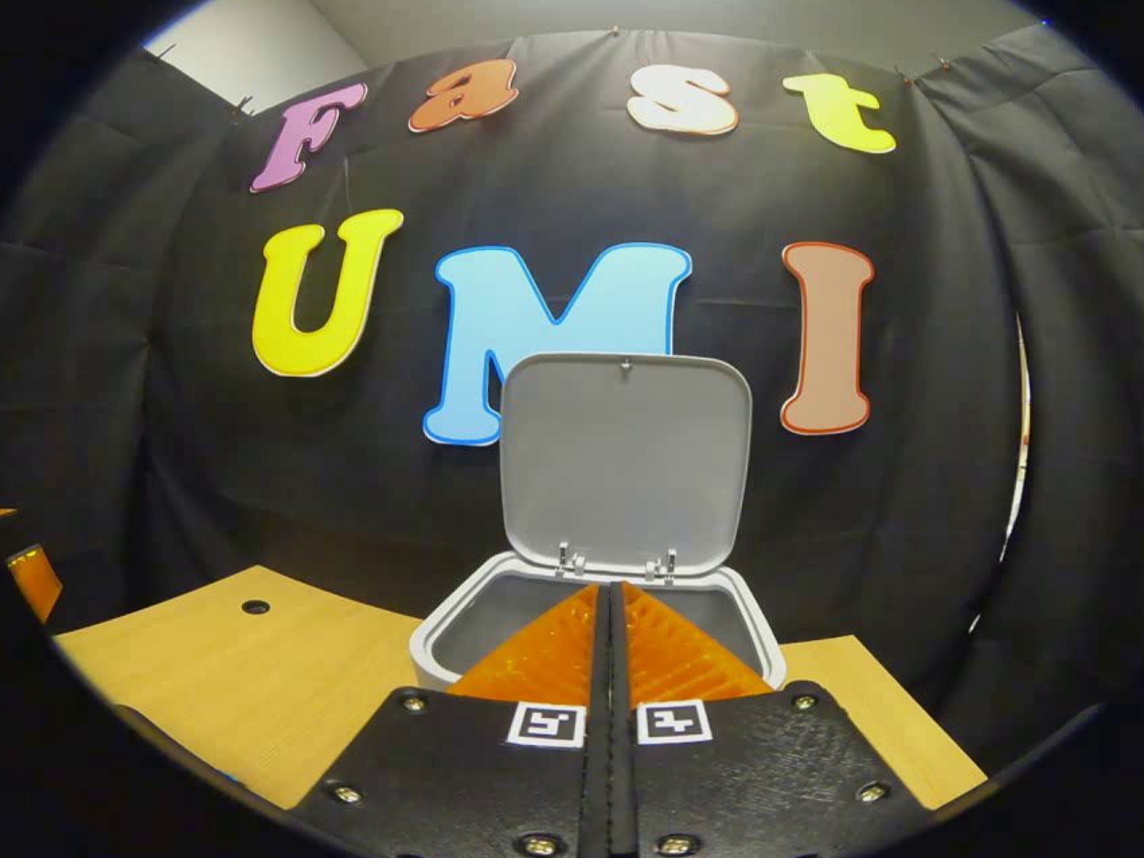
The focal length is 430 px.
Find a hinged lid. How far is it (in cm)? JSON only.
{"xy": [624, 422], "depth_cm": 29.6}
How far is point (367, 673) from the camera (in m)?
0.374
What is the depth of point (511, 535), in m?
0.320
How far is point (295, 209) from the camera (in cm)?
51.7
